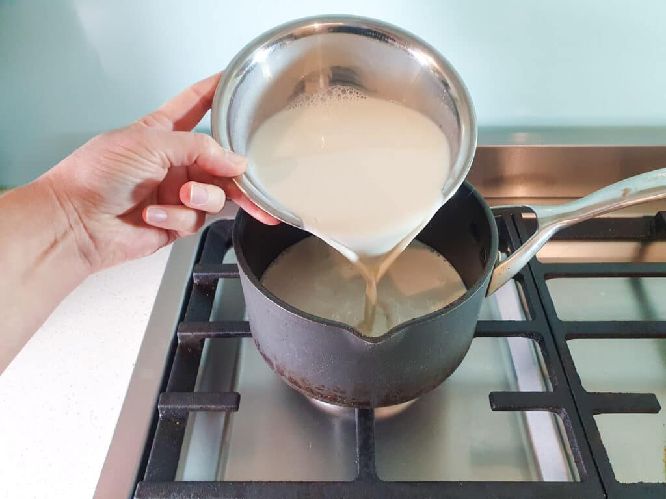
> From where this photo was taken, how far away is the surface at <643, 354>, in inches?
26.4
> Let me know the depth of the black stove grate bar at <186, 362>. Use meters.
0.641
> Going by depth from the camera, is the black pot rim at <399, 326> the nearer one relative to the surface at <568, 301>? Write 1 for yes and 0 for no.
1
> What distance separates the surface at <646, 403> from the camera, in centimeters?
58.7
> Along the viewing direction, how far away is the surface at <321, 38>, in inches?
24.3
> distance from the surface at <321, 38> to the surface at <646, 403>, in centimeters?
33.5
